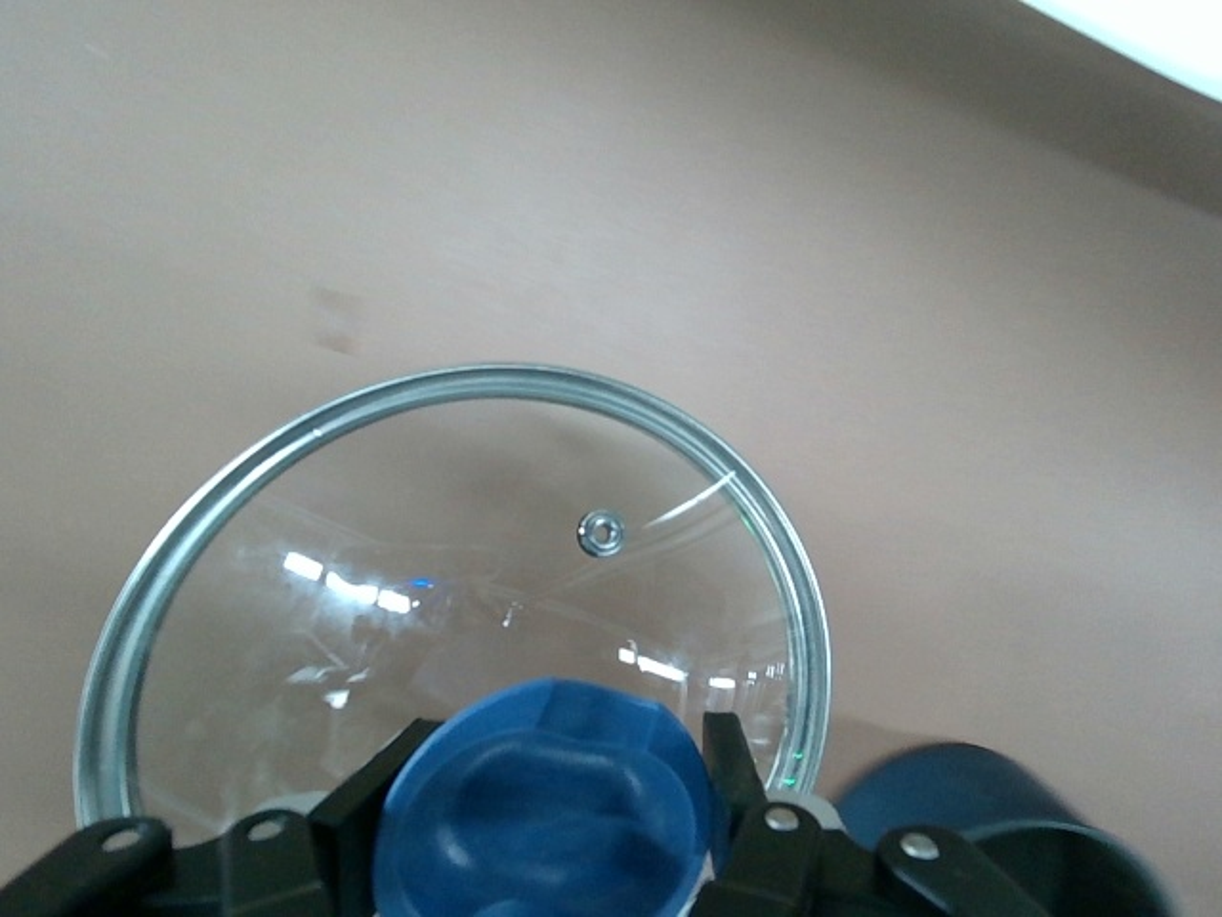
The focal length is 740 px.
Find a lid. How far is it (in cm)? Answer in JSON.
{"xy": [455, 535], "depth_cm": 37.2}
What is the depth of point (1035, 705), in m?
0.43
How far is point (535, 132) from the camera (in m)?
0.36
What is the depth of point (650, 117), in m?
0.37
